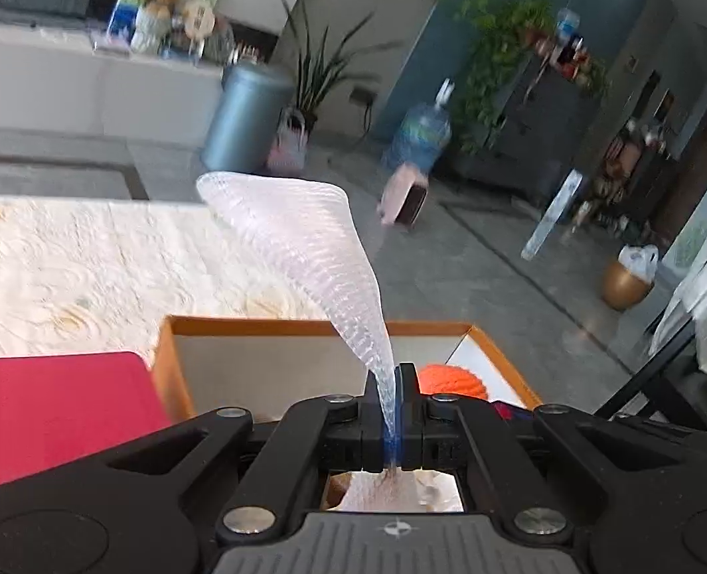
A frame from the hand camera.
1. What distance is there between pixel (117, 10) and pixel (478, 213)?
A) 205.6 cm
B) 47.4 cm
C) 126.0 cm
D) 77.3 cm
A)
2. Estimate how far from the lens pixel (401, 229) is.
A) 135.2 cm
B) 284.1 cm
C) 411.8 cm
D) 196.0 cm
D)
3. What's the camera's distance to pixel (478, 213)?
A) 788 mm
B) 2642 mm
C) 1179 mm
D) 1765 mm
B)
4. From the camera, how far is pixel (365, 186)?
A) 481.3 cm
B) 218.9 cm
B)
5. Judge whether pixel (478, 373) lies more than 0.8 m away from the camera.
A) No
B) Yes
A)
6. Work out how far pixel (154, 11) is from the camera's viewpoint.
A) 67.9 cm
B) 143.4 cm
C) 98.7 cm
B)
